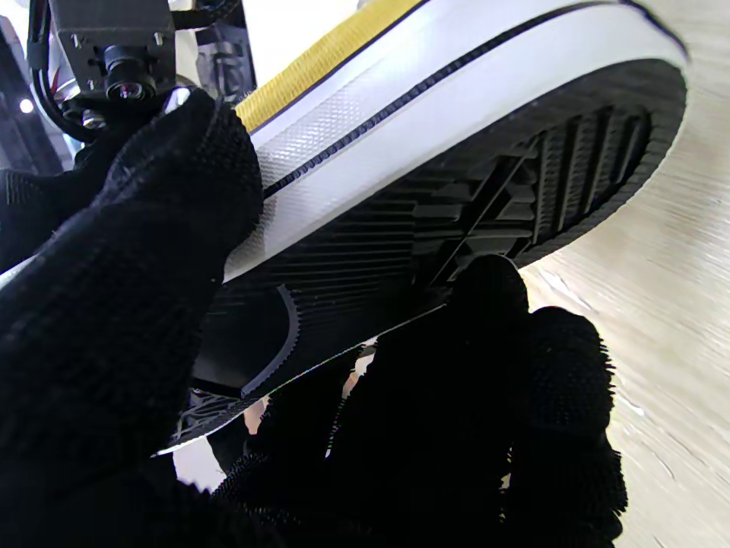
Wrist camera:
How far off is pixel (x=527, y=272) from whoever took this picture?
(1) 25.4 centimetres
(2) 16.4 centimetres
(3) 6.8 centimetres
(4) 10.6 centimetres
1
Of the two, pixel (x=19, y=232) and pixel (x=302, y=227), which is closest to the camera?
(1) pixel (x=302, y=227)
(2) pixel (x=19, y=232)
1
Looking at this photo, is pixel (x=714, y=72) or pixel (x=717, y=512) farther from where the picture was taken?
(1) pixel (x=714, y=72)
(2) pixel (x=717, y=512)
2
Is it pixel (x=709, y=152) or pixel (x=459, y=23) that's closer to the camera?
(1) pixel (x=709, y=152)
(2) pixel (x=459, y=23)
2
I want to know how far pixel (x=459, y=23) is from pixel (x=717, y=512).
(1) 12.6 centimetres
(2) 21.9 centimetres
2
